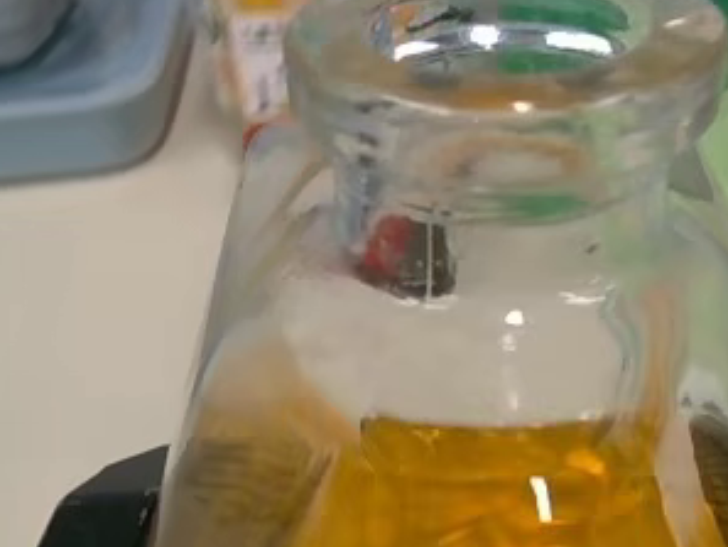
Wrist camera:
Q: What distance separates pixel [37, 168] from the camera?
[1] 373 millimetres
[2] 1417 millimetres
[3] 727 millimetres
[4] 192 millimetres
A: 1
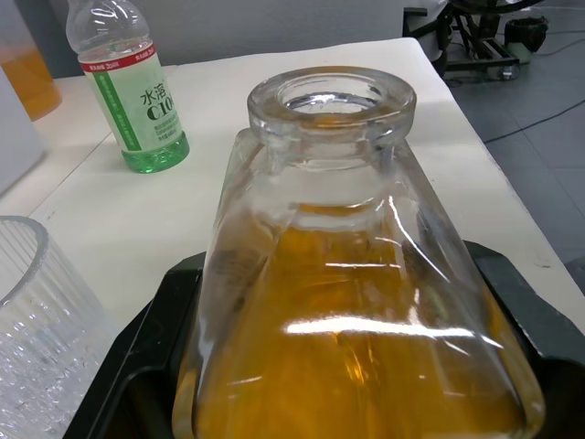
Q: What distance separates pixel [38, 230] from the camera?
[1] 67 millimetres
[2] 126 millimetres
[3] 36 millimetres
[4] 19 millimetres
A: 2
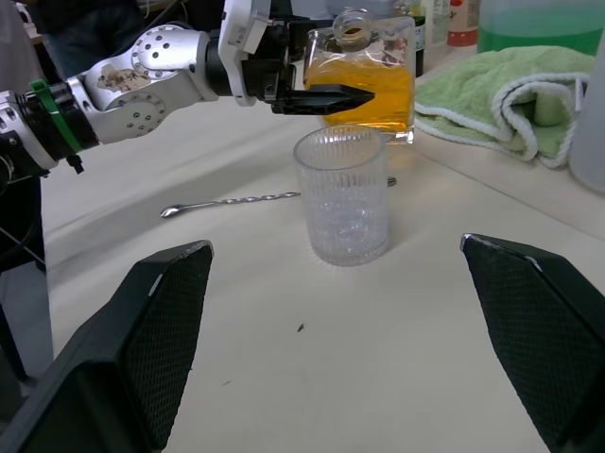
Q: What distance separates the square bottle near [364, 79] from the camera?
[1] 312 millimetres
[2] 458 millimetres
[3] 212 millimetres
A: 1
